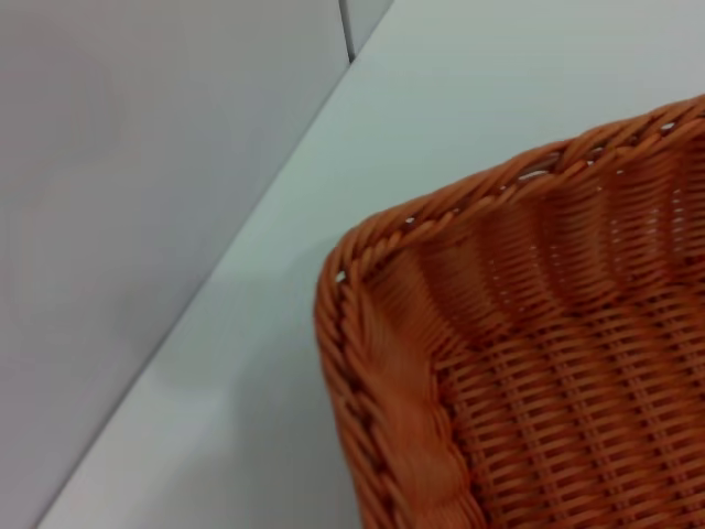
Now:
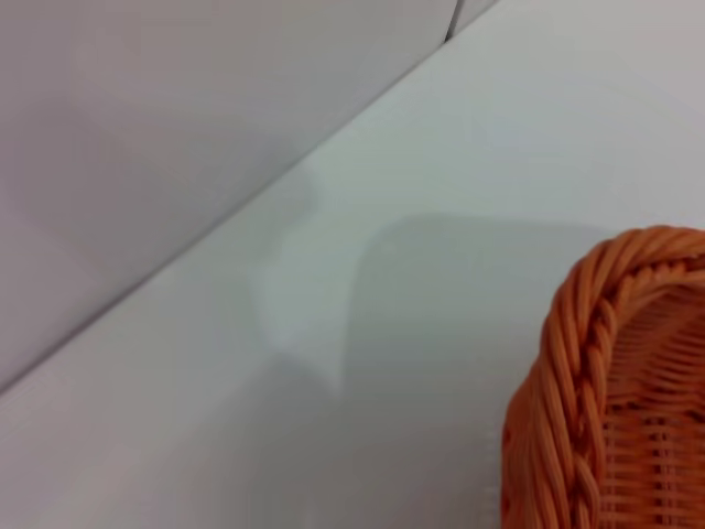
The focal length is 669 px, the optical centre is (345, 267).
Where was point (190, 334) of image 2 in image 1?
[212, 390]
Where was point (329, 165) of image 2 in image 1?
[288, 206]
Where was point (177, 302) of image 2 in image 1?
[194, 366]
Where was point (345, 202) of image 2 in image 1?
[311, 232]
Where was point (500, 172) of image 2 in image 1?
[436, 159]
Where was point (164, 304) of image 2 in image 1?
[183, 371]
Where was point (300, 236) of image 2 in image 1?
[281, 274]
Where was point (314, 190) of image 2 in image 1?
[281, 231]
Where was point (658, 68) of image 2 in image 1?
[548, 22]
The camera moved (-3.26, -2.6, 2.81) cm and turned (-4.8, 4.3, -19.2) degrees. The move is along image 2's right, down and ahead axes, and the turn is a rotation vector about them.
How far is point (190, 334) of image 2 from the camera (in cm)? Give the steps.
Match in image 1: (212, 390)
Lens distortion: small
With the camera's turn undone = (212, 390) rotated by (4.8, -4.3, 19.2) degrees = (137, 276)
Shift in y = 276 - 334 = -58 px
Pixels from centre = 276 - 267 = 9 px
Depth = (focal length × move down - pixels from centre × move ahead) / shift = (669 × (-2.6) - 9 × 2.81) / (-58) = (-1739.4 - 25.29) / (-58) = -1764.69 / (-58) = 30.4 cm
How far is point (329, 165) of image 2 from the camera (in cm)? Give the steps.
Match in image 1: (288, 206)
Lens distortion: small
With the camera's turn undone = (288, 206) rotated by (4.8, -4.3, 19.2) degrees = (270, 125)
Shift in x = 270 - 329 = -59 px
Pixels from centre = 270 - 345 = -75 px
Depth = (focal length × move right - pixels from centre × move ahead) / shift = (669 × (-3.26) - (-75) × 2.81) / (-59) = (-2180.94 - (-210.75)) / (-59) = -1970.19 / (-59) = 33.4 cm
